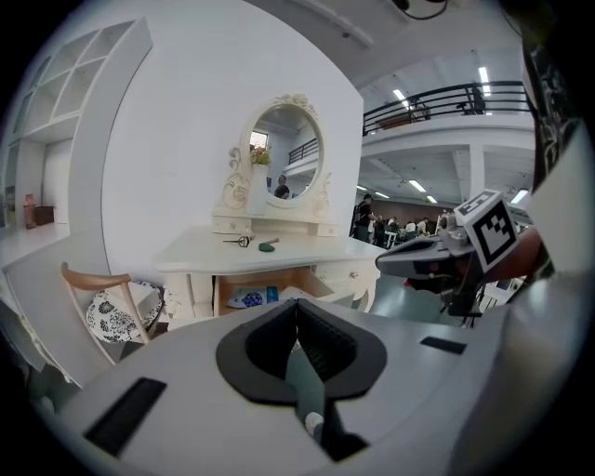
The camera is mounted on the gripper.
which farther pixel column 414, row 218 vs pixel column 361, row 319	Pixel column 414, row 218
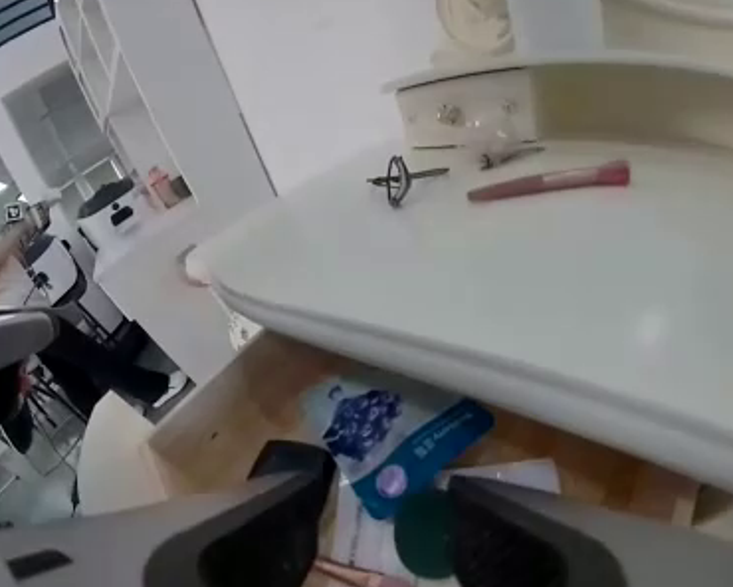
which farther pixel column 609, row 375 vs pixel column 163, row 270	Pixel column 163, row 270
